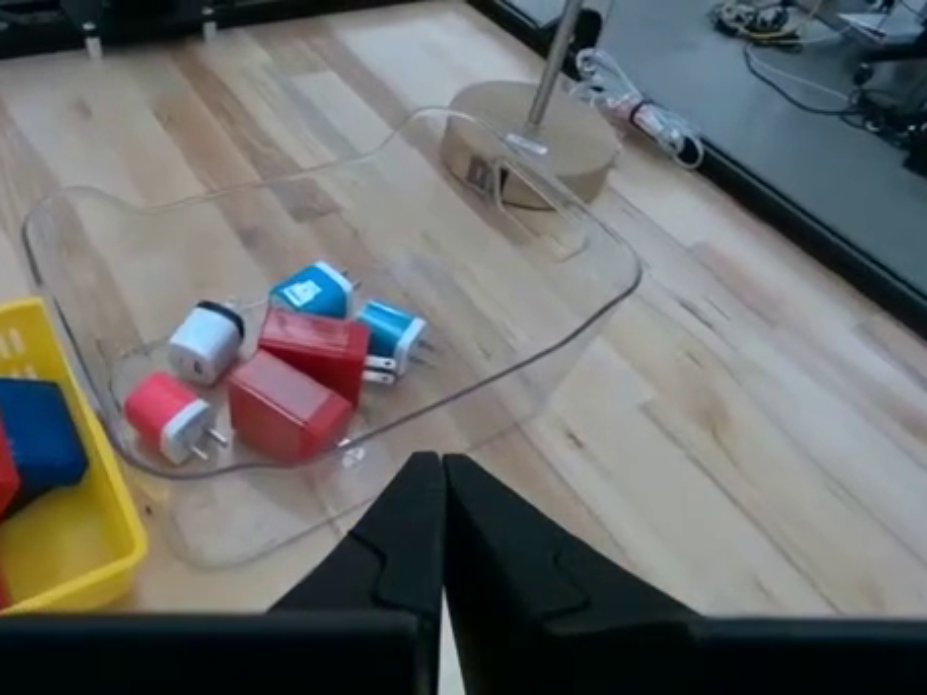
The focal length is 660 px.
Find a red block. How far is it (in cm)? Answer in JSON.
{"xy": [291, 414], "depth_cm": 30.6}
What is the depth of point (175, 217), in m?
0.457
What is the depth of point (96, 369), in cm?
36.8
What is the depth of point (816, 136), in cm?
275.8
